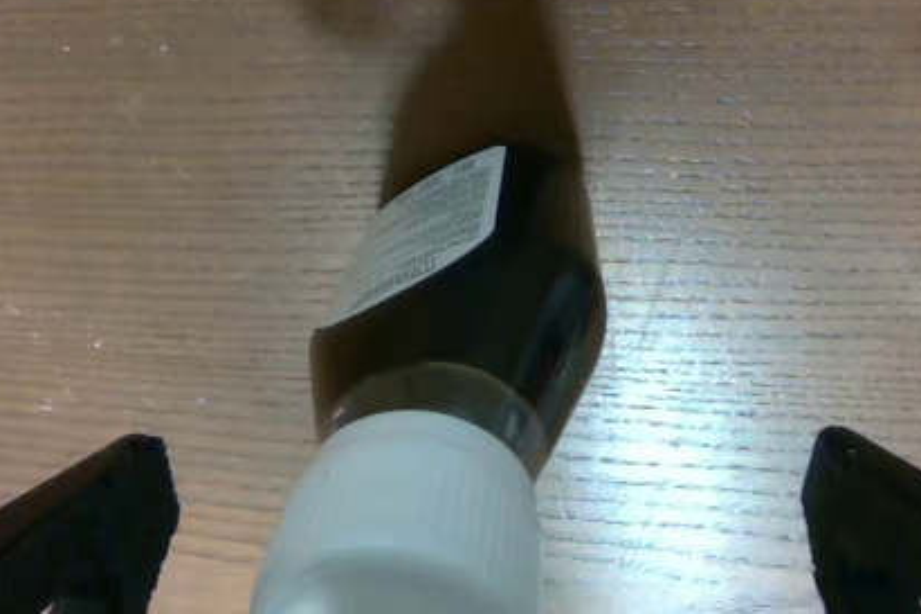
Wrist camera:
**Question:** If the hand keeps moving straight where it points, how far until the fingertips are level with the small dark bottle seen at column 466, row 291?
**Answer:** 0.7 inches

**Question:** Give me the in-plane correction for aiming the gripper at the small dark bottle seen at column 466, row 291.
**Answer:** 0.0 inches right; 0.6 inches up

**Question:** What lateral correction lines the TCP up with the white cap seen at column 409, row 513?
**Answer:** 0.2 inches left

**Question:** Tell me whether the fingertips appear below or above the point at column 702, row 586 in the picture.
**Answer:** above

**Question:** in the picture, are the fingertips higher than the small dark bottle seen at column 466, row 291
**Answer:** no

